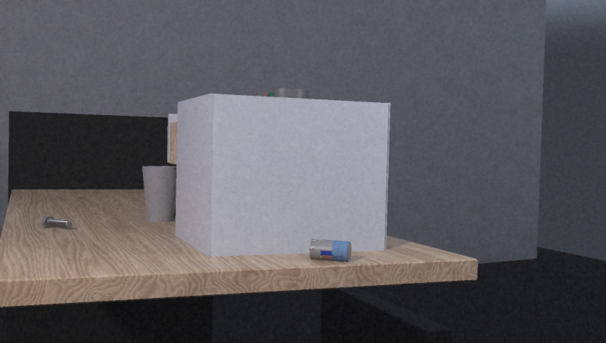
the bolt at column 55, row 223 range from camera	113 cm
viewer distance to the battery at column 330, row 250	88 cm
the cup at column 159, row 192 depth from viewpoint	127 cm
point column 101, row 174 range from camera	212 cm
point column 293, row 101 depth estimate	93 cm
